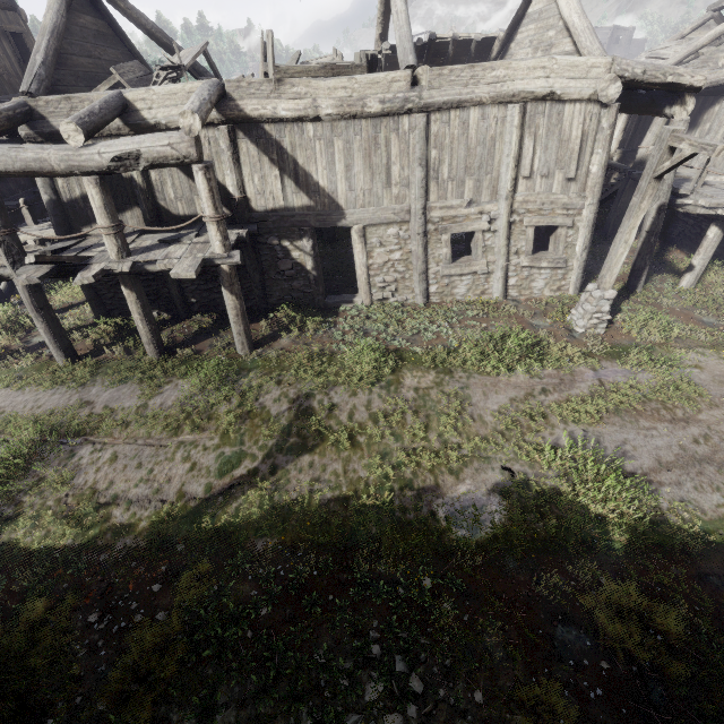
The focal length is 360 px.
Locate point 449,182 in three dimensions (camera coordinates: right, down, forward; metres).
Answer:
(2.35, -4.81, 9.70)

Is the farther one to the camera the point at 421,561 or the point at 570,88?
the point at 570,88

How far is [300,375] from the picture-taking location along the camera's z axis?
8648mm

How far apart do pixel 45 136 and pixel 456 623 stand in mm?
13106

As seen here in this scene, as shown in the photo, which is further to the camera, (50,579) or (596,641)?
(50,579)

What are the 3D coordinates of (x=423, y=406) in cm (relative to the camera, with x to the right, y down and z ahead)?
(134, 97, 784)

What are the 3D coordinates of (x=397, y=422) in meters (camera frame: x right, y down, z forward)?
(0.74, 1.26, 7.54)

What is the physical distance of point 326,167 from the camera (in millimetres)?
9398

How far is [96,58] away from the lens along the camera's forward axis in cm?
1129

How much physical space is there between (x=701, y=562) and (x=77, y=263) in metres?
12.9

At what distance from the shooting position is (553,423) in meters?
7.42

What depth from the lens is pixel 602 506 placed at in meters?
5.71

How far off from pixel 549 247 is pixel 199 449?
11209 millimetres

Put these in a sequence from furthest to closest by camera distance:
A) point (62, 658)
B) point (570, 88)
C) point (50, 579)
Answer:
point (570, 88), point (50, 579), point (62, 658)

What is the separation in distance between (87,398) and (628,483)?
35.7 ft

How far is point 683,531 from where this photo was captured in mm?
5715

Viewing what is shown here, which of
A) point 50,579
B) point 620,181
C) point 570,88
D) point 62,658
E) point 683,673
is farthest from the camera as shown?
point 620,181

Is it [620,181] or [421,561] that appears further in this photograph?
[620,181]

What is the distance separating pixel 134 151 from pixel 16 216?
13859 mm

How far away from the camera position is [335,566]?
5547mm

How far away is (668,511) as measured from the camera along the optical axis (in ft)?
18.9

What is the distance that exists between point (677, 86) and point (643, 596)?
11.2 meters

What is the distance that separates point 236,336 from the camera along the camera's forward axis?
939 cm
